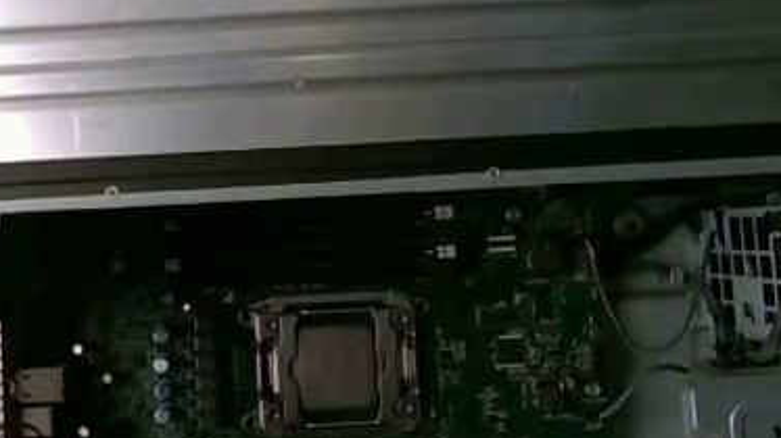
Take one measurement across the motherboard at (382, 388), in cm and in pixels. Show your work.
Actual size ≈ 28.5 cm
Edges: (66, 400), (606, 380)
Size in pixels = √((606 - 66)² + (400 - 380)²) = 540 px
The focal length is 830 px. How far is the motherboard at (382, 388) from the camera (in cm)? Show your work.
Distance = focal length × actual size / size in pixels = 830 × 28.5 / 540 = 43.8 cm
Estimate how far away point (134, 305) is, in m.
0.44
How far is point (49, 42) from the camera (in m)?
0.48
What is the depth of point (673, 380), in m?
0.45
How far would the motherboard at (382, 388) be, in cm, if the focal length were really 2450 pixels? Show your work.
Distance = focal length × actual size / size in pixels = 2450 × 28.5 / 540 = 129.3 cm
